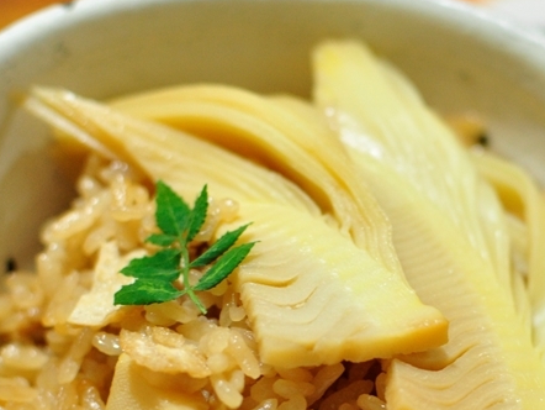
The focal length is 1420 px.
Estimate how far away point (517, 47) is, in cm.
23.6
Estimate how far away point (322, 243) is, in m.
0.198
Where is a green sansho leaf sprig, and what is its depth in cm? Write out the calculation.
Location: (178, 255)
Edges: (133, 304), (206, 188)
Size in the image = sqrt((206 - 133)^2 + (304 - 188)^2) = 137 px
Physical size ≈ 1.9 cm
Distance = focal length * physical size / size in the image = 1420 * 1.9 / 137 = 19.7 cm
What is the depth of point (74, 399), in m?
0.194
